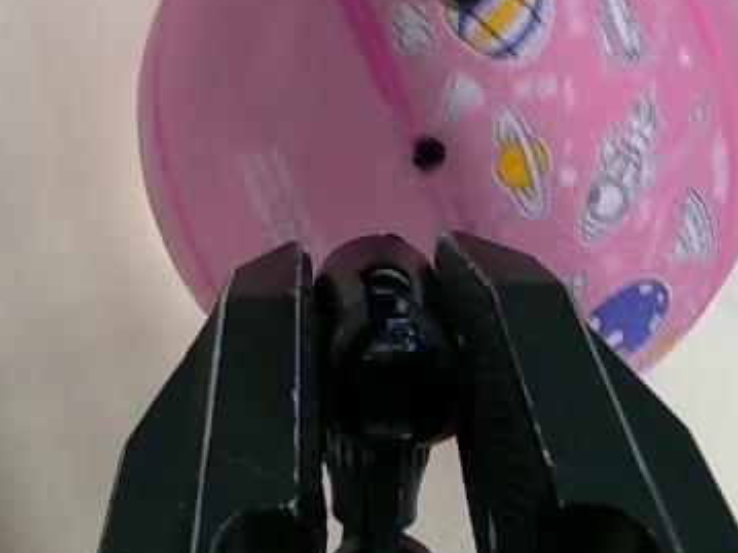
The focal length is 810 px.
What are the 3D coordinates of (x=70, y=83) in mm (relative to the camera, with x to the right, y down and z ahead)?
(-103, -66, 265)

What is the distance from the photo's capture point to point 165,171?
165mm

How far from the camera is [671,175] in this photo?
15.4 centimetres

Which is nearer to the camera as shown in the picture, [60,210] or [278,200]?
[278,200]

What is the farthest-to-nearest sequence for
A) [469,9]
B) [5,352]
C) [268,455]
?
[5,352], [469,9], [268,455]

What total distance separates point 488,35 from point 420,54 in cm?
1.2

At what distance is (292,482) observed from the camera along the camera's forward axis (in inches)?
2.46

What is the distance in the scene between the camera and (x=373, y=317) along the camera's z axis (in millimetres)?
85

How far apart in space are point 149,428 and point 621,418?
0.130 feet

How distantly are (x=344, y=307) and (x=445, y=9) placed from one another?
0.245ft

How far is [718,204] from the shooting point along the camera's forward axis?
0.530ft

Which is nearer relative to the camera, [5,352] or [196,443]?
[196,443]

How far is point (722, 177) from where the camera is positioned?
160mm

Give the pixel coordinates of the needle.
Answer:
(389, 278)

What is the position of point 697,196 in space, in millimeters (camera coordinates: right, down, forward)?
(62, -16, 158)

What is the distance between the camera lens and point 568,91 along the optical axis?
0.143 m

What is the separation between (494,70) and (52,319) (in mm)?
170

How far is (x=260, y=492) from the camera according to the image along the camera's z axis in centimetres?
6.2
